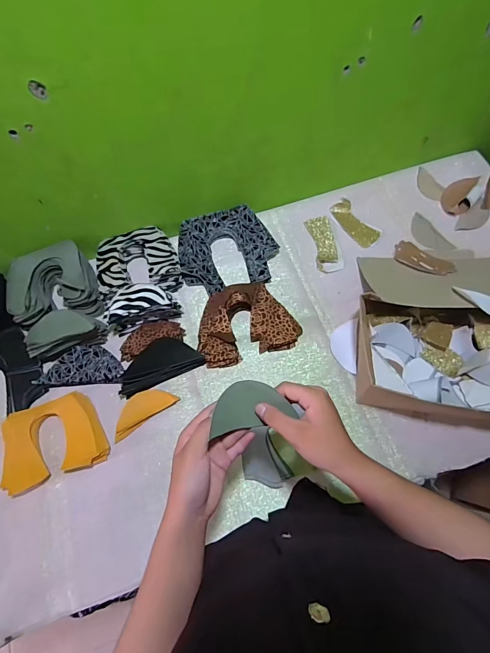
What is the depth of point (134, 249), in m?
0.678
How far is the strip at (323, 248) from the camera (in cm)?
74.2
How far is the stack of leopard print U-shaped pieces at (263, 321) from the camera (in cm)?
65.6
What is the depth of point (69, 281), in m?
0.655
